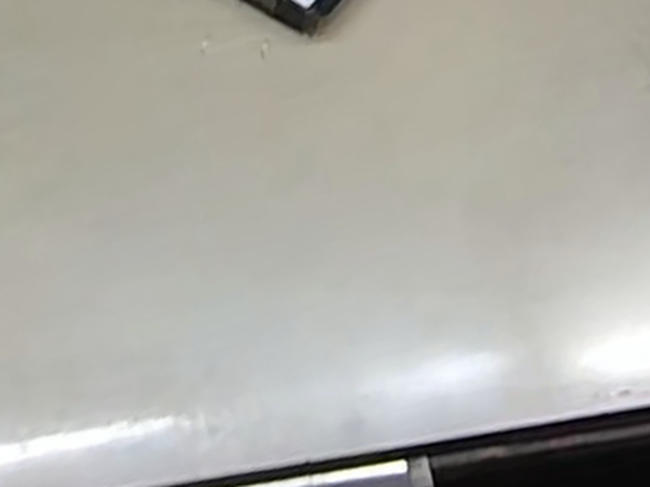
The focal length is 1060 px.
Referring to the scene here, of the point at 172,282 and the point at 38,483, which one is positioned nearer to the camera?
the point at 38,483

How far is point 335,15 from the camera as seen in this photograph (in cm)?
57.6

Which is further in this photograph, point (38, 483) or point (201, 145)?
point (201, 145)

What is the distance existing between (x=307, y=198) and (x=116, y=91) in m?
0.124

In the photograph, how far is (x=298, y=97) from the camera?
553 mm

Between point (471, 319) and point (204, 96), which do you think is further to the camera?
point (204, 96)

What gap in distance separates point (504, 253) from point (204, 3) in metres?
0.217

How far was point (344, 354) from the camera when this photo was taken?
48.0 centimetres

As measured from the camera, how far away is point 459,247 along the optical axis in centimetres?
50.9

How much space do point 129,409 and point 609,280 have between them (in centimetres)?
22.9

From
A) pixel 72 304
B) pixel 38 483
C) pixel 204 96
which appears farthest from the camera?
pixel 204 96

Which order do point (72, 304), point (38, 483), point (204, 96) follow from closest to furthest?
1. point (38, 483)
2. point (72, 304)
3. point (204, 96)

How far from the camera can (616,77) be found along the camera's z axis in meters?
0.559

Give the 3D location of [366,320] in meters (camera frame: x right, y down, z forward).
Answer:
(0.019, 0.035, 0.489)

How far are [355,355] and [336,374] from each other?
13mm

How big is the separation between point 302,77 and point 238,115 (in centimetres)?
4.1

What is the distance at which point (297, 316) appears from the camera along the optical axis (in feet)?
1.605

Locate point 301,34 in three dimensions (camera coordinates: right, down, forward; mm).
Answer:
(-13, -114, 570)

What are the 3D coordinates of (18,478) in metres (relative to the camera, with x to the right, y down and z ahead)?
(-0.130, 0.099, 0.450)

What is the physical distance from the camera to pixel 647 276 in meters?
0.505

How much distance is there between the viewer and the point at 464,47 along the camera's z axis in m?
0.566

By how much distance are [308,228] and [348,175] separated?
1.43 inches

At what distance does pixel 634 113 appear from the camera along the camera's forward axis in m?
0.544
